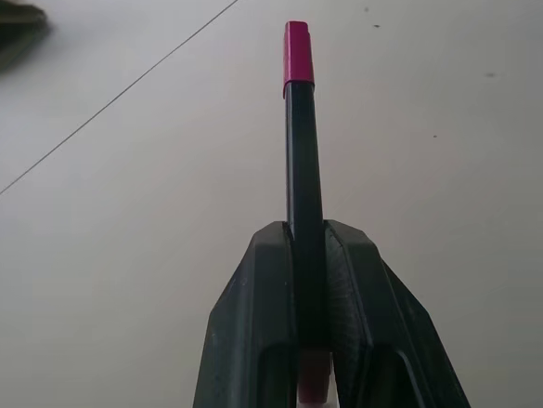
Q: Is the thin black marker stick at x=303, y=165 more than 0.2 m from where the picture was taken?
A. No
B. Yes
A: A. No
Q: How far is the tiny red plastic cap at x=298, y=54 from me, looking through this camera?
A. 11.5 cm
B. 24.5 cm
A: A. 11.5 cm
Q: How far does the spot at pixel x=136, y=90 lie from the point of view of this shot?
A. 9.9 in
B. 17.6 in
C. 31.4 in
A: A. 9.9 in
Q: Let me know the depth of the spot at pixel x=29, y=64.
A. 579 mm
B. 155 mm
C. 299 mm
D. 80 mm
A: C. 299 mm
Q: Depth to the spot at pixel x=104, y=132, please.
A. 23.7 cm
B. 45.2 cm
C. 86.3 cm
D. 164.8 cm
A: A. 23.7 cm
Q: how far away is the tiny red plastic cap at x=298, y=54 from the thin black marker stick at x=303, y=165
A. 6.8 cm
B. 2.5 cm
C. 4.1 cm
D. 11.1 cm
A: C. 4.1 cm
